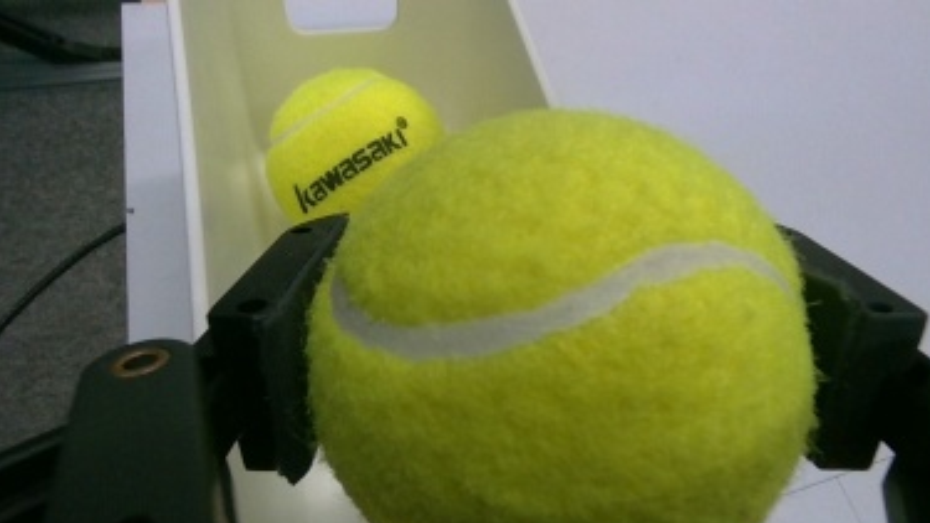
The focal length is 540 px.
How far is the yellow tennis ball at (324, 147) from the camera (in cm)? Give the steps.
Actual size ≈ 5.9 cm
Endpoints: (272, 189), (405, 85)
Size in pixels = √((405 − 272)² + (189 − 85)²) = 169 px
Depth = focal length × actual size ÷ size in pixels = 540 × 5.9 ÷ 169 = 18.9 cm
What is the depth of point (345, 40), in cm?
20.9
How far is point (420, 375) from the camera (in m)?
0.06
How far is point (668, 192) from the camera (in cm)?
6.2
